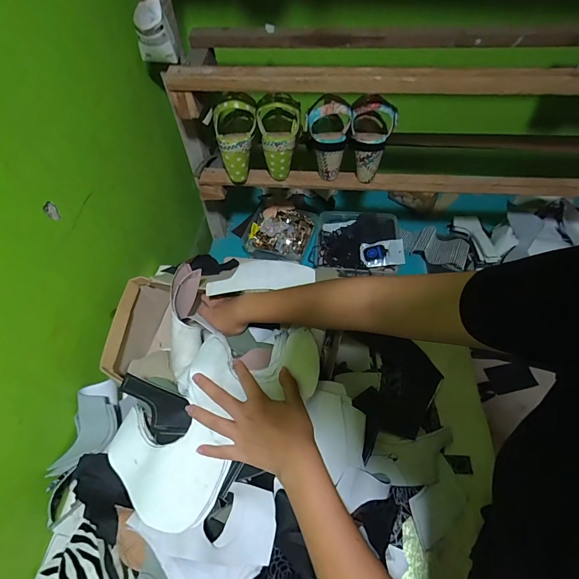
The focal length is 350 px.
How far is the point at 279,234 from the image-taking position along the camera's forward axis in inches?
34.17

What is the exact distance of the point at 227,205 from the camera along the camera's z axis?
1063 mm

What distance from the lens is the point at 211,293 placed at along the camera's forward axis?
0.557 metres

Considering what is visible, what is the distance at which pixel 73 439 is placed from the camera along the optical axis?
1.605 ft

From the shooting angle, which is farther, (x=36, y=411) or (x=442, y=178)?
(x=442, y=178)

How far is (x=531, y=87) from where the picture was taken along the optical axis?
55.3 centimetres

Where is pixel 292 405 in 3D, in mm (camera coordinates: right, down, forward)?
(3, 135, 404)

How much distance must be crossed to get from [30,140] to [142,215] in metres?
0.272

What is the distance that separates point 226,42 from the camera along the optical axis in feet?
2.216

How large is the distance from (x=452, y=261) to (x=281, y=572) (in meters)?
0.729

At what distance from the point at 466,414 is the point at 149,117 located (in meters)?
0.773

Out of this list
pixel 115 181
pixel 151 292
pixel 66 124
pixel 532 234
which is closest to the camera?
pixel 66 124

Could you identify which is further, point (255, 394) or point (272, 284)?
point (272, 284)

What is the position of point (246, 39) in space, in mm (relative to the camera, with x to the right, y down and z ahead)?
(-81, -467, 651)

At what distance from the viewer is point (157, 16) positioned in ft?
1.805

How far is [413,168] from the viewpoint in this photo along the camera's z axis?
1035 millimetres

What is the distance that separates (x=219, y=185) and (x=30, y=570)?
2.188ft

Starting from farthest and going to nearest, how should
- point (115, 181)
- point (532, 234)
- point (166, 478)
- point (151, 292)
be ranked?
1. point (532, 234)
2. point (151, 292)
3. point (115, 181)
4. point (166, 478)

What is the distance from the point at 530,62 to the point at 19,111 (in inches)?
32.58

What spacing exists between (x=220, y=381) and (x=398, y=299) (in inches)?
9.29

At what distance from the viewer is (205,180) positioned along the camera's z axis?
728 millimetres

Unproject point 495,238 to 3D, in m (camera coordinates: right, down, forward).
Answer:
(0.522, -0.131, 0.885)

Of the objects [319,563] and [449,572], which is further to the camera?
[449,572]
